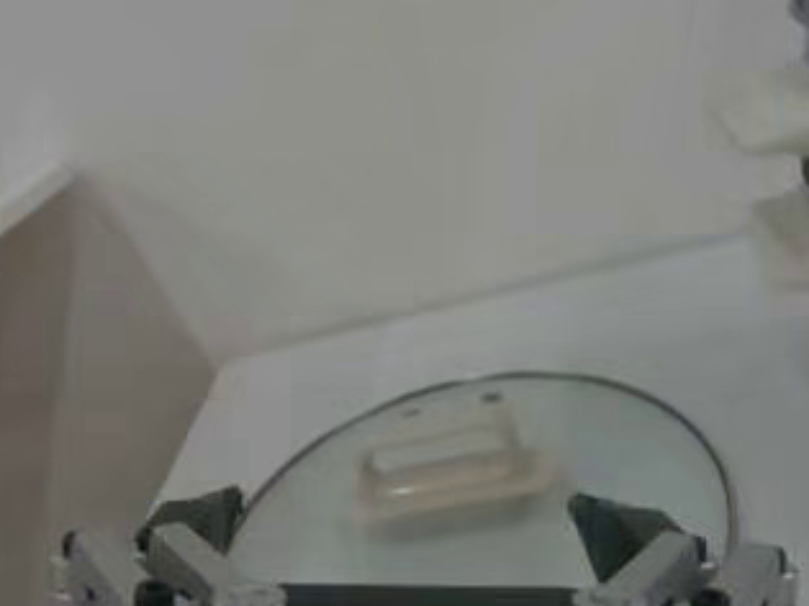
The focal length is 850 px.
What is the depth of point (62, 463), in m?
0.820
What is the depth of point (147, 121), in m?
0.670
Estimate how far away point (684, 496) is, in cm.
43.0
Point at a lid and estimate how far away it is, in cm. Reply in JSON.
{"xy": [419, 499], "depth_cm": 43.9}
